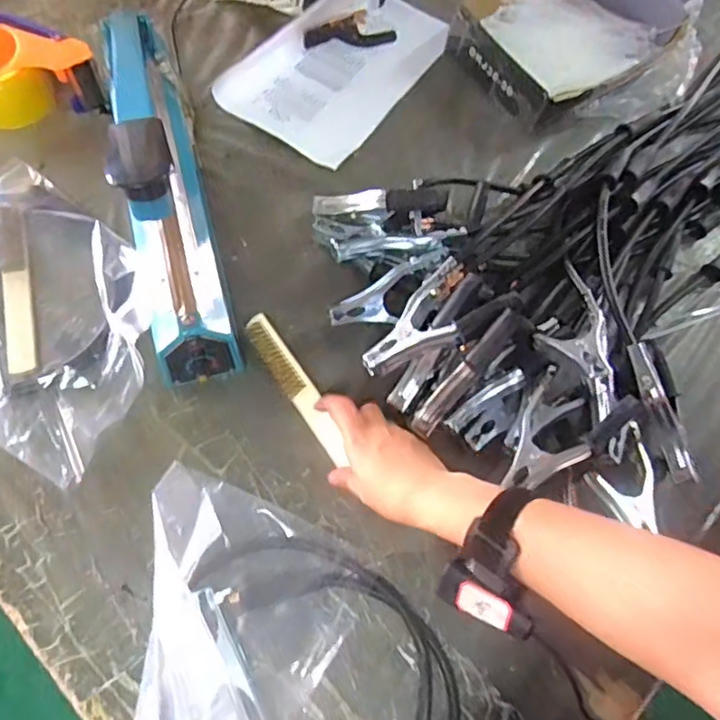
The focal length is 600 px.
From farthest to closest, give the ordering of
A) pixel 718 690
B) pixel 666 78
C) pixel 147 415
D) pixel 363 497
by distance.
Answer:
1. pixel 666 78
2. pixel 147 415
3. pixel 363 497
4. pixel 718 690

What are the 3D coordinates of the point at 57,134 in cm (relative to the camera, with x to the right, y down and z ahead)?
(-34.8, -25.9, 66.9)

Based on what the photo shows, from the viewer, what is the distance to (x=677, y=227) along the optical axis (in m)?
0.685

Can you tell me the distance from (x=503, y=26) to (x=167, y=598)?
0.732 metres

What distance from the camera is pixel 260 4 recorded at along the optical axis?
0.768 meters

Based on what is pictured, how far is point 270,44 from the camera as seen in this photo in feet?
2.398

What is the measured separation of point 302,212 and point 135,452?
308mm

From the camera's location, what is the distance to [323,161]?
0.678 metres

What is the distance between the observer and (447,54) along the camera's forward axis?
760 millimetres

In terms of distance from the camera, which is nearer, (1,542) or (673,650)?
(673,650)

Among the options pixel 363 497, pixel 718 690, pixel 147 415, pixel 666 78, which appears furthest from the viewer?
pixel 666 78

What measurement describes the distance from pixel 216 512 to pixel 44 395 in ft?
0.642

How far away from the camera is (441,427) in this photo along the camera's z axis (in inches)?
22.69

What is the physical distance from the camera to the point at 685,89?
29.49 inches

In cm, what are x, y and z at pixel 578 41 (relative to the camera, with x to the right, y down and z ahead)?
(27.8, -40.8, 77.9)

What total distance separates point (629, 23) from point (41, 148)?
74.8cm

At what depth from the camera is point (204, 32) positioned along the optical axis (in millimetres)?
749

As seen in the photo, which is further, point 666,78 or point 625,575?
point 666,78

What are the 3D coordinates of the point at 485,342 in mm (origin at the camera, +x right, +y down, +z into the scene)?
(109, -15, 530)

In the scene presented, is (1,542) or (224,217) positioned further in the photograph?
(224,217)

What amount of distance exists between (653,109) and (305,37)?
43.4 centimetres

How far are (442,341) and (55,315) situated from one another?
37.7cm

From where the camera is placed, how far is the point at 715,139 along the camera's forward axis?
0.710 m
